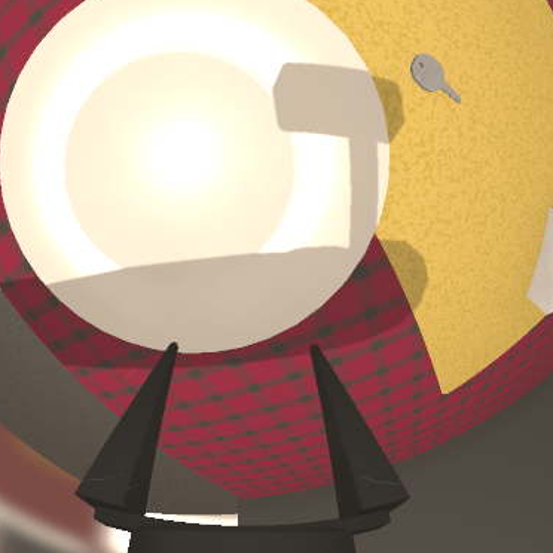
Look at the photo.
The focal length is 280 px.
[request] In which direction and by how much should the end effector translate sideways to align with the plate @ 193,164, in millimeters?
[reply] left 30 mm
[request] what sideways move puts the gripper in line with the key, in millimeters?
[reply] right 121 mm
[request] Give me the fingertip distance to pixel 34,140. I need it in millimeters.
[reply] about 192 mm
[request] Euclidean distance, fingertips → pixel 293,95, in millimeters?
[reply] about 143 mm
